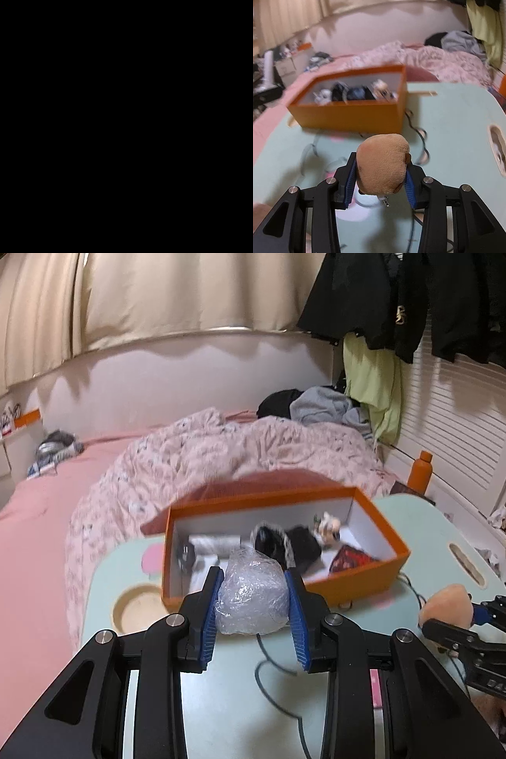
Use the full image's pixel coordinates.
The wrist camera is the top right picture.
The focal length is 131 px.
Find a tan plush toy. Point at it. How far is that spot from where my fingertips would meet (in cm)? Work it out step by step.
Where the fingertips would meet: at (379, 162), depth ≈ 12.9 cm
Tan plush toy: at (383, 166), depth ≈ 9.2 cm
Ahead = object depth − fingertip depth = 9.2 − 12.9 = -3.7 cm
Right of the fingertips ≈ 0.3 cm
Down from the fingertips ≈ -0.7 cm
Distance = √(ahead² + right² + down²) = √((-3.7)² + 0.3² + (-0.7)²) = 3.8 cm
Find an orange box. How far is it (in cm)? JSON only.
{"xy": [353, 116], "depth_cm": 20.8}
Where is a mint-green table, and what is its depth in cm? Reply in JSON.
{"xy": [453, 130], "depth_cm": 18.9}
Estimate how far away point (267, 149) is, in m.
0.272
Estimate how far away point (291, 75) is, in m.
1.056
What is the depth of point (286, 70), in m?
1.001
